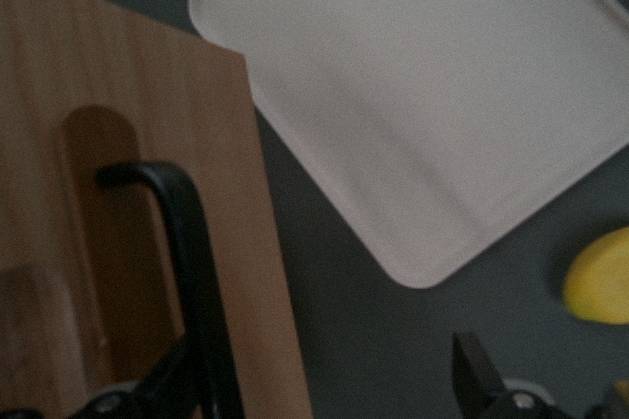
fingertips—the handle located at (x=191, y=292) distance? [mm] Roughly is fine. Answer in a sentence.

It measures 57 mm.

